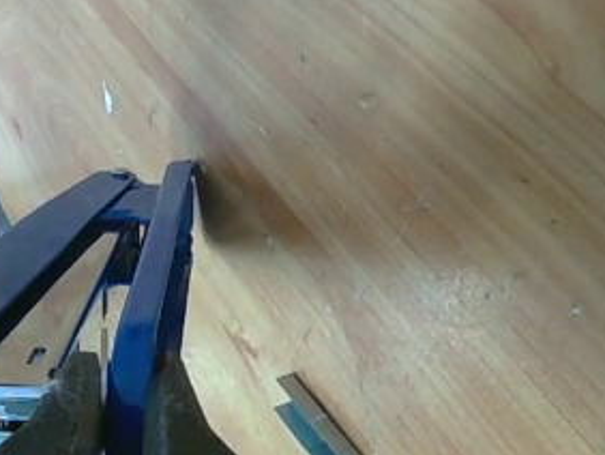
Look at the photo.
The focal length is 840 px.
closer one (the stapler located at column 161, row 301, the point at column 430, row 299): the stapler located at column 161, row 301
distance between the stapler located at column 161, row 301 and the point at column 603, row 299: 7 cm
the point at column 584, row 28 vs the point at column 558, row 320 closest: the point at column 584, row 28
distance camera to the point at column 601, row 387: 15 cm
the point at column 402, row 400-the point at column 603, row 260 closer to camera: the point at column 603, row 260
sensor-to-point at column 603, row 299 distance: 14 cm
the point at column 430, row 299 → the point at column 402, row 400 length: 3 cm
